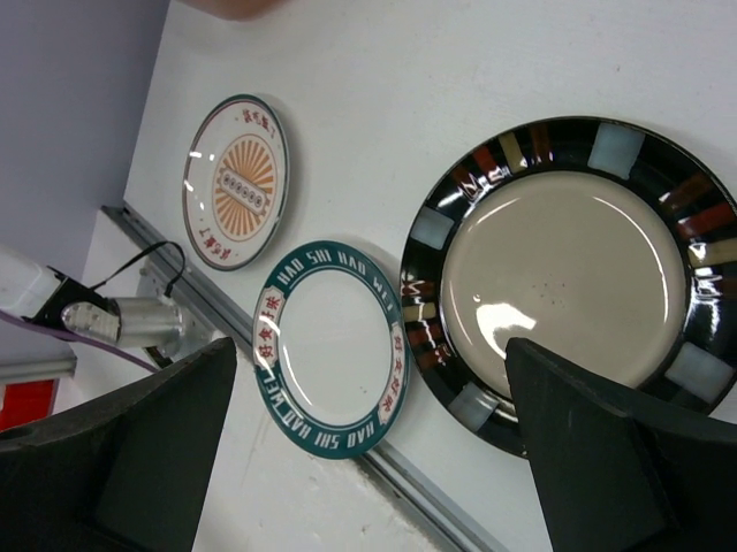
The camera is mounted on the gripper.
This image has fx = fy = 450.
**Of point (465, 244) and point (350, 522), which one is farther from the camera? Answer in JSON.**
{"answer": "point (350, 522)"}

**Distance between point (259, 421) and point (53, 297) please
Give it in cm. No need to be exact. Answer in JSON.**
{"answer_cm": 25}

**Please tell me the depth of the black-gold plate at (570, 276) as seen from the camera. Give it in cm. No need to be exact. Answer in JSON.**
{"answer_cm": 30}

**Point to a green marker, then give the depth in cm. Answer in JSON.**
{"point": null, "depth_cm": null}

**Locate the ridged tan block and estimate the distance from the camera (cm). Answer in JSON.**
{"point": null, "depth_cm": null}

